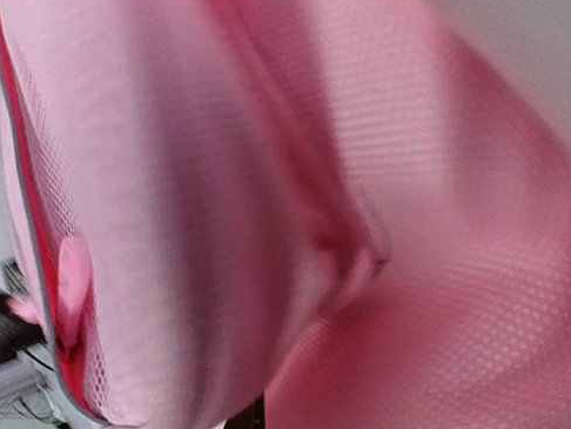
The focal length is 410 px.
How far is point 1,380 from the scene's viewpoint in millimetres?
750

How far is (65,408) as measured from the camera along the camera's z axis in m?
0.751

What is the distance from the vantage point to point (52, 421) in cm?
84.3

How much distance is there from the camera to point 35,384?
31.63 inches

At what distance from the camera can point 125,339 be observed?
9.8 cm

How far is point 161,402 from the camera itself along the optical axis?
0.101m

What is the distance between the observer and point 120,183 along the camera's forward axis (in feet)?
0.307

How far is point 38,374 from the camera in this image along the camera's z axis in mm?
815
